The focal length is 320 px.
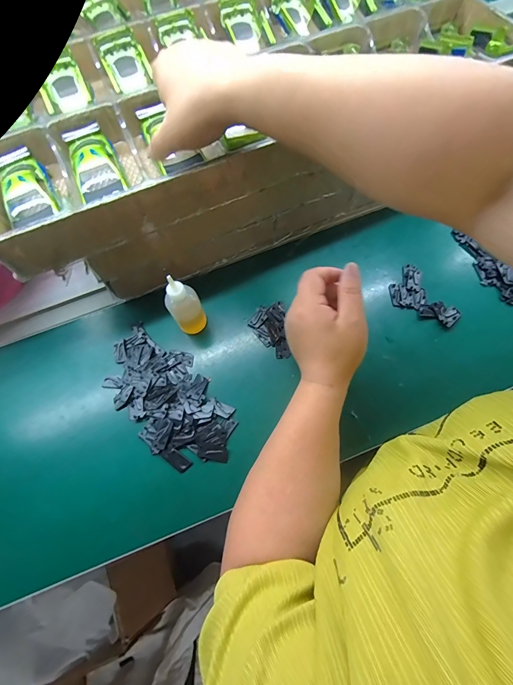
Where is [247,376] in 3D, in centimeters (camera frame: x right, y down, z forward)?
(-1.1, 4.4, 40.4)

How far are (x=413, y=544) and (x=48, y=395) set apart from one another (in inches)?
16.97

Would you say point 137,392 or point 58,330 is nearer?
point 137,392

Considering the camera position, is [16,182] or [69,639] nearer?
[16,182]

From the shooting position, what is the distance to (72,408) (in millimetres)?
404

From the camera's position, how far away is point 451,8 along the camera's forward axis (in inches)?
16.51

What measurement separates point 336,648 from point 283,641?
37 mm

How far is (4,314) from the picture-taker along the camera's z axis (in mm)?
438

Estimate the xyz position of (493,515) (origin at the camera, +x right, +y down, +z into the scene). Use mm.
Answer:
(136, 99, 182)

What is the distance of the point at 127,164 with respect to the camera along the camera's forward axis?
39.1 centimetres

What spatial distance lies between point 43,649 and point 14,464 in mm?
479

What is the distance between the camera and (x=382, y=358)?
0.397 m

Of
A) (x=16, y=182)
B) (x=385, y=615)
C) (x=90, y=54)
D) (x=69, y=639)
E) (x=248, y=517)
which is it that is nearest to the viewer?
(x=385, y=615)

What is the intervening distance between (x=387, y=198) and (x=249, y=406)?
0.262 metres

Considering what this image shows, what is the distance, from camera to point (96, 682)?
2.433 feet

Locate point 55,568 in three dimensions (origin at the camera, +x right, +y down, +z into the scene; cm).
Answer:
(-21.4, 24.0, 33.8)

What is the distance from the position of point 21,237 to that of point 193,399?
0.773 ft

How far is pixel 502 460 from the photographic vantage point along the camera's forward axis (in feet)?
0.673

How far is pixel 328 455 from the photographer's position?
30.3 cm

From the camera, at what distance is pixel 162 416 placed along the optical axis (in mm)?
376

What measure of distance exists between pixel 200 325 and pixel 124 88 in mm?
331

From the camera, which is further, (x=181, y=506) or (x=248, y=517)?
(x=181, y=506)

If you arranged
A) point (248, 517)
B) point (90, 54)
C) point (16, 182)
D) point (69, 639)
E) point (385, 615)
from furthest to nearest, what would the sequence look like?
point (69, 639) > point (90, 54) > point (16, 182) > point (248, 517) > point (385, 615)
